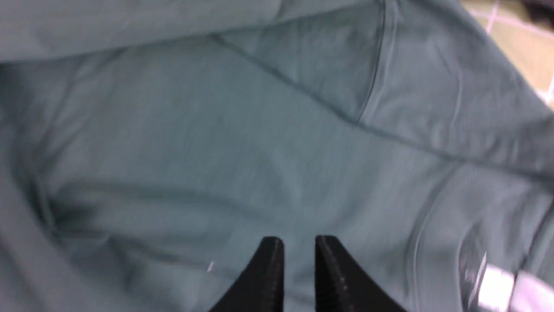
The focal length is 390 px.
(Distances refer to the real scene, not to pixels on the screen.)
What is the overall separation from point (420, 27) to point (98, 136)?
233mm

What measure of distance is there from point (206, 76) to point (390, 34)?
0.424ft

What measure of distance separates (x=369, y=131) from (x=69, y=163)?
204mm

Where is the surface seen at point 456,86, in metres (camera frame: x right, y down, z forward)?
(0.114, -0.051, 0.262)

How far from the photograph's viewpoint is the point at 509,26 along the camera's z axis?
264mm

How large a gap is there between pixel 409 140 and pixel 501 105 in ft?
0.21

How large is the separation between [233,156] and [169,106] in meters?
0.06

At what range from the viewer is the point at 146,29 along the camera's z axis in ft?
0.92

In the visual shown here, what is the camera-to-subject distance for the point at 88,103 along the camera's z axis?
0.28 meters

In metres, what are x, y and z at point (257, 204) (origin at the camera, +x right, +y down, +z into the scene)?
(-0.018, 0.027, 0.255)

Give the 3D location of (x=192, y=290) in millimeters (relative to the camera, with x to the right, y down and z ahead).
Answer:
(-59, 81, 250)

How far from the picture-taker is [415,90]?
263 mm

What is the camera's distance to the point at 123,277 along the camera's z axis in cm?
25.4

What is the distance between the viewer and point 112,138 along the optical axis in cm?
27.0

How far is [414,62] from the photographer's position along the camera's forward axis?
10.47 inches

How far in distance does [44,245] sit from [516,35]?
342 mm

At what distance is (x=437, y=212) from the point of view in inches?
9.81

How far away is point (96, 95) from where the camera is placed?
27.5cm
